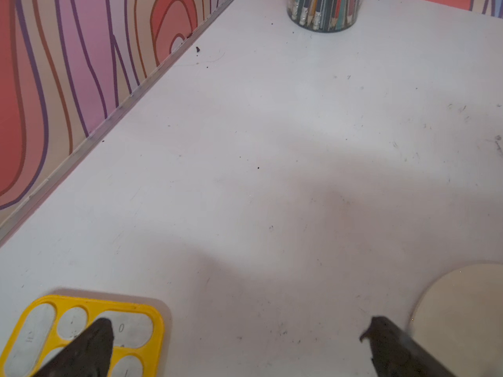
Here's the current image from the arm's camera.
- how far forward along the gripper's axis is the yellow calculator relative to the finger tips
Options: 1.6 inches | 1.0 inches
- 1.6 inches
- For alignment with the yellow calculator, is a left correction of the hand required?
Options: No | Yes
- Yes
